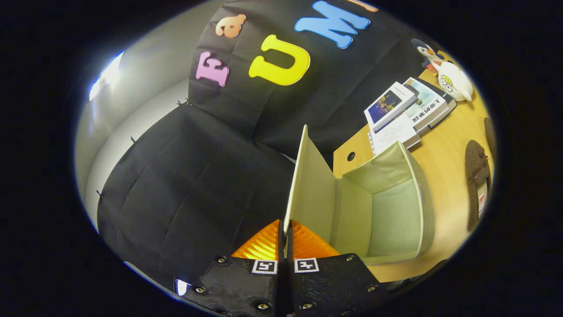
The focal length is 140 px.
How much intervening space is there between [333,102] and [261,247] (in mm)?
811

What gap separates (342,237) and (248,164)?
0.760 metres

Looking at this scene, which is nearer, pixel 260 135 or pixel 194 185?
pixel 194 185

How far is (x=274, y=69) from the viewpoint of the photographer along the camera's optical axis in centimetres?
62.7

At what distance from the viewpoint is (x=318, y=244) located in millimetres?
92

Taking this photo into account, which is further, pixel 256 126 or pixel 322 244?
pixel 256 126

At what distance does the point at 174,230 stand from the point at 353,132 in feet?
3.898

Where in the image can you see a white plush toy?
(455, 81)

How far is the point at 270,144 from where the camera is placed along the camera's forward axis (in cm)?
108.7

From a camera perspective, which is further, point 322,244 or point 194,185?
point 194,185

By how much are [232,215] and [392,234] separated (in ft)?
2.383

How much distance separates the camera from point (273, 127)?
95.7cm

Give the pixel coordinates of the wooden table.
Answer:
(453, 145)

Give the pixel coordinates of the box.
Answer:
(411, 176)

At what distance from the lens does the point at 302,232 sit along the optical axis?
0.111 metres

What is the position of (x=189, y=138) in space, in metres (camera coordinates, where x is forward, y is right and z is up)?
(0.788, -0.629, 0.194)

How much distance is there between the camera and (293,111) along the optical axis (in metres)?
0.815

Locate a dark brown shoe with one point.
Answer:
(477, 180)

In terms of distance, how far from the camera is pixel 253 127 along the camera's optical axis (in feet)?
3.270

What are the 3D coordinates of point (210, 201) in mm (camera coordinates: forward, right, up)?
(677, -401, -229)

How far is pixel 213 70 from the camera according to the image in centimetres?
67.8
